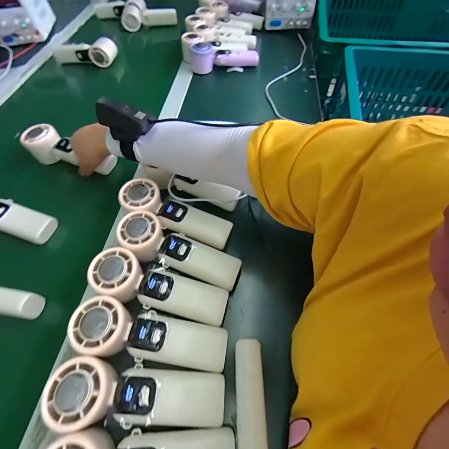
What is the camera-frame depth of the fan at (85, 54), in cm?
70.0
